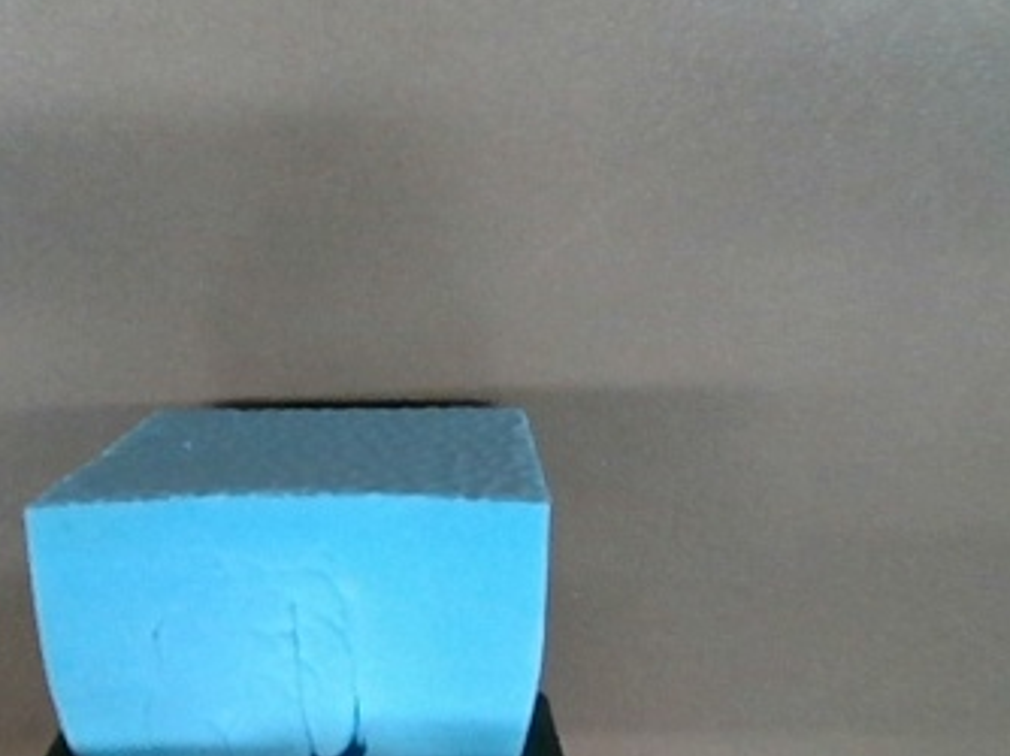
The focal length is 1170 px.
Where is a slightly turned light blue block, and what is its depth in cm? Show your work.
Pixel: (291, 600)
Edges: (61, 712), (530, 712)
Size in the image = 530 − 61 = 469 px
True size ≈ 5.3 cm
Distance from the camera = focal length × true size / size in the image = 1170 × 5.3 / 469 = 13.2 cm
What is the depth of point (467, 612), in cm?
12.8
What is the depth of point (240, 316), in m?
0.192
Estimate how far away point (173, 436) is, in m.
0.169
